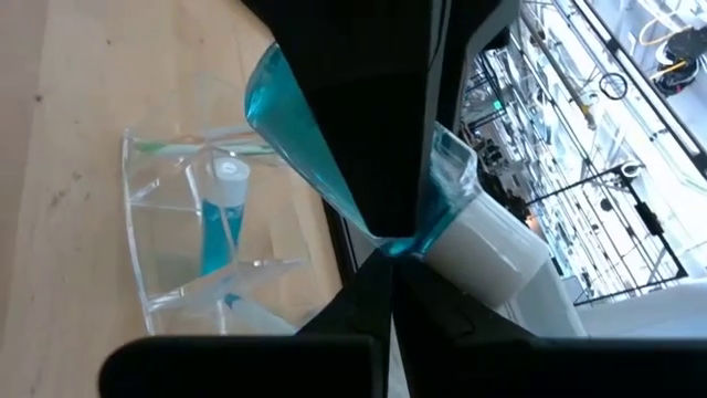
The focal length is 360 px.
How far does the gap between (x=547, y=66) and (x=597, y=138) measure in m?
1.012

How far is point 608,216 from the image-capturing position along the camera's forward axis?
3.345 m

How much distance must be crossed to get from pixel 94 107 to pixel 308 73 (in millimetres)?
228

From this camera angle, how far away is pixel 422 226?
0.083m

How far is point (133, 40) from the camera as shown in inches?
11.25

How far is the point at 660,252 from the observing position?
2.963 metres

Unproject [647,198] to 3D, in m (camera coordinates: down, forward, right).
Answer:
(-0.026, 3.125, 2.590)

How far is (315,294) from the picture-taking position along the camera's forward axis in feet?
1.201

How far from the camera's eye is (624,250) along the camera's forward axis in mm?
3206

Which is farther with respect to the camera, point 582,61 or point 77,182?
point 582,61

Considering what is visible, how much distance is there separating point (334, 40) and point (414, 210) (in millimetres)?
38

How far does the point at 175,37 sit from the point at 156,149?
13.9cm

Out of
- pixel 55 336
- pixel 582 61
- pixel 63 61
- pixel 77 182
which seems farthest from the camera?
pixel 582 61

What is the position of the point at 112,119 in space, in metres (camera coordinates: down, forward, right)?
(-0.055, 0.239, -0.164)

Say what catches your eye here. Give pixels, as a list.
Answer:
- small clear cup (200,249)

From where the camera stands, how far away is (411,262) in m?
0.093

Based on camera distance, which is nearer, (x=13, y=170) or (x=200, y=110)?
(x=13, y=170)

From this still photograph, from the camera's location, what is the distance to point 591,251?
3.407 m
